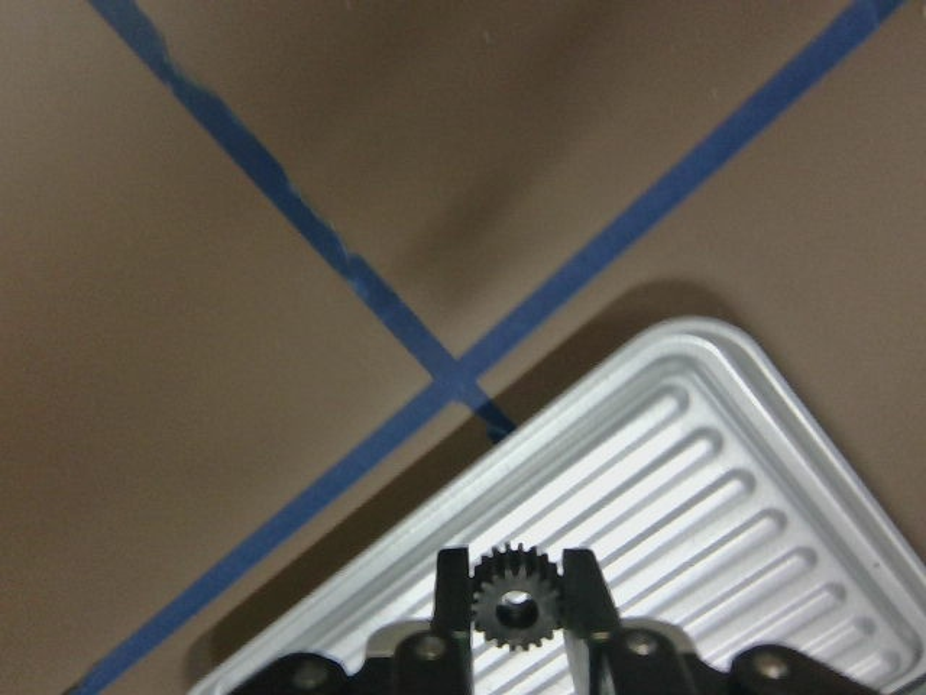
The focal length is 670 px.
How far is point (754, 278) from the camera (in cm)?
21.2
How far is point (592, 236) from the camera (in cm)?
21.0
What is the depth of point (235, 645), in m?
0.256
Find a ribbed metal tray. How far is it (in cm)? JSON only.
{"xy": [680, 464], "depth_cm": 22.8}
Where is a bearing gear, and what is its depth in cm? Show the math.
Location: (515, 582)
Edges: (517, 548), (517, 647)
Apparent span = 647 - 548 = 99 px
Physical span ~ 2.1 cm
Depth = focal length * physical span / apparent span = 670 * 2.1 / 99 = 14.2 cm
